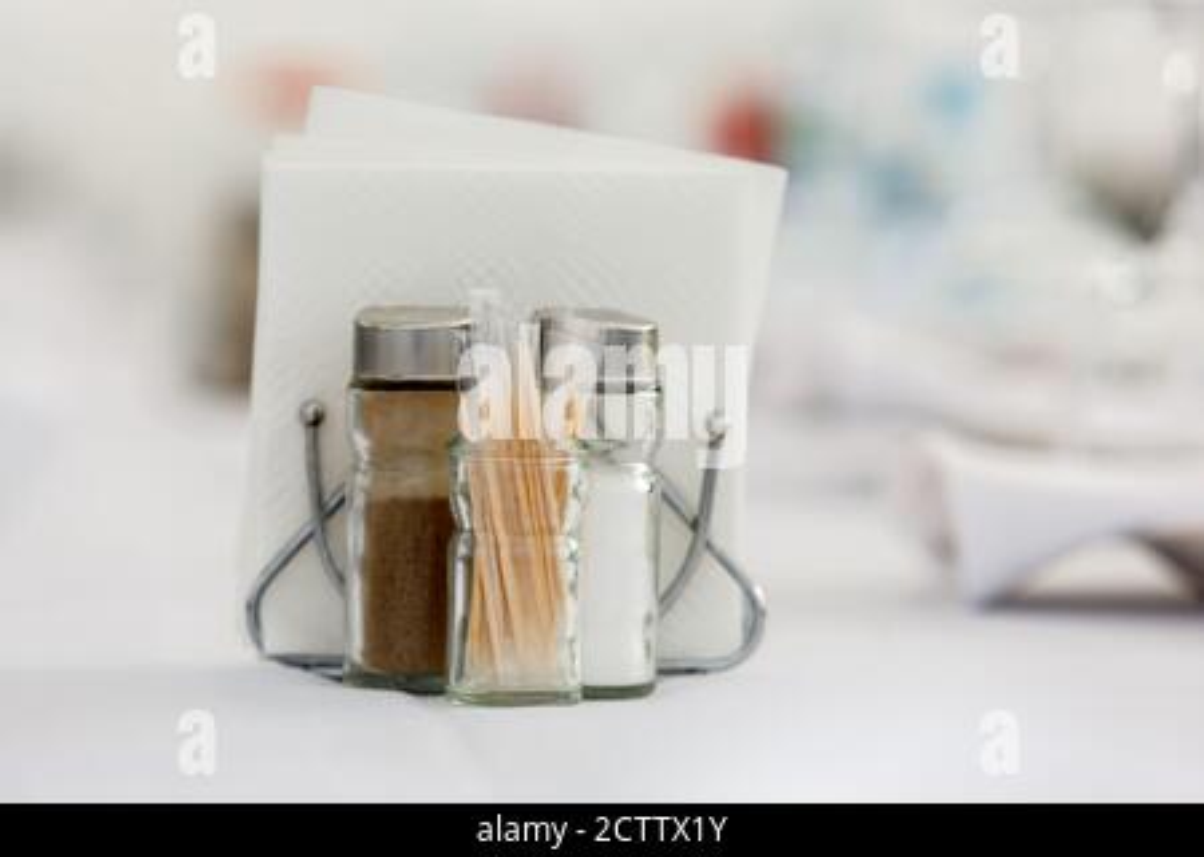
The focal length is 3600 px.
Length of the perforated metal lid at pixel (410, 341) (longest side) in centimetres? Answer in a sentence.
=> The longest measurement of the perforated metal lid at pixel (410, 341) is around 2.5 centimetres.
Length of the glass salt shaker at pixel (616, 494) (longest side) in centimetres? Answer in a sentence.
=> The overall length of the glass salt shaker at pixel (616, 494) works out to 8.4 centimetres.
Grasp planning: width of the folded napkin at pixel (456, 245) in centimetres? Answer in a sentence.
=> For the folded napkin at pixel (456, 245), the width is 12.1 centimetres.
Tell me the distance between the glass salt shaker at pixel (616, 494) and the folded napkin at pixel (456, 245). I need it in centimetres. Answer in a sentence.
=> The segment joining the glass salt shaker at pixel (616, 494) and the folded napkin at pixel (456, 245) has a length of 7.1 centimetres.
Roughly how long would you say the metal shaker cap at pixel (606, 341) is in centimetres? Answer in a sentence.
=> The span of the metal shaker cap at pixel (606, 341) along its longest direction is 2.7 centimetres.
